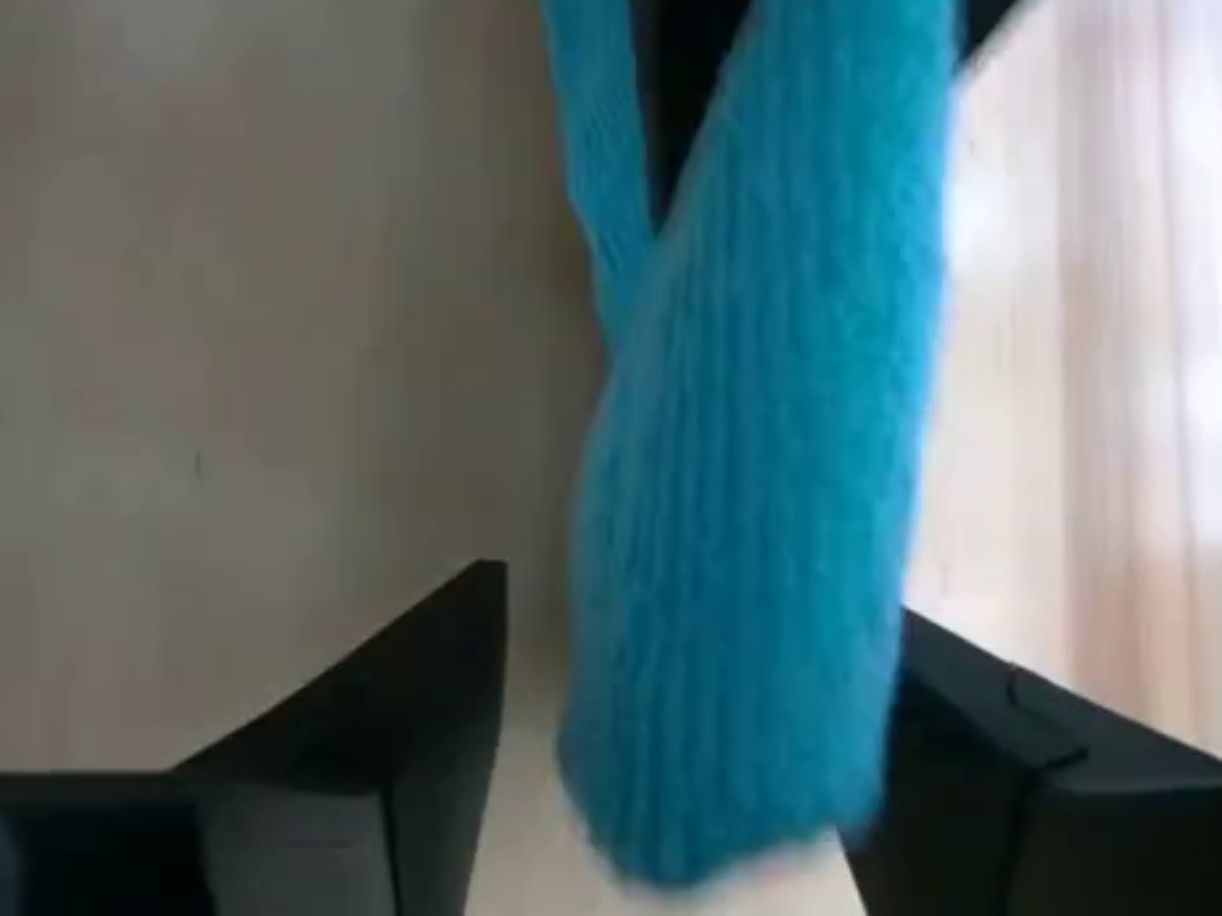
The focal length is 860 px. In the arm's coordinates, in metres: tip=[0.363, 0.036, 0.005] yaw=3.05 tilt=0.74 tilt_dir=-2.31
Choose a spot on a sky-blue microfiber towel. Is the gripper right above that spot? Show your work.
Sky-blue microfiber towel: pixel (769, 304)
Going straight down, the gripper lands at: (584, 596)
Error right in the image ≈ -0.019 m, after correcting for the viewing angle (in raw pixels, the point is right of the landing spot)
Error up in the image ≈ 0.020 m
Image right, in the arm's axes = (cos(yaw), sin(yaw)) = (cos(3.05), sin(3.05)) = (-0.996, 0.091)
Image up, in the arm's axes = (-sin(yaw), cos(yaw)) = (-0.091, -0.996)
Move = error right · image right + error up · image up = -0.019 · (-0.996, 0.091) + 0.020 · (-0.091, -0.996) = (0.017, -0.022) m
Target = tip + move = (0.363, 0.036) + (0.017, -0.022) = (0.380, 0.014) m
Distance to move = √(0.017² + (-0.022)²) = 0.028 m
Lined up (within 0.02 m)? 0.028 ≥ 0.02, so no
